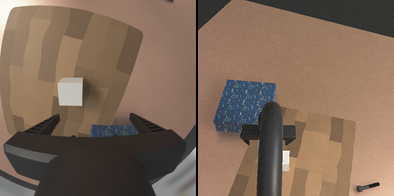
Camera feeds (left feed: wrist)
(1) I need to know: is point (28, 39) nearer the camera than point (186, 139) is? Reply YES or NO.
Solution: YES
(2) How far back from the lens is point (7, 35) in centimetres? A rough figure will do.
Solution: 16cm
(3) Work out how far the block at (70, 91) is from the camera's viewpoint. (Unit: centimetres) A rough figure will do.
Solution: 20cm
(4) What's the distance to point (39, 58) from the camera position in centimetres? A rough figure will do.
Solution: 21cm
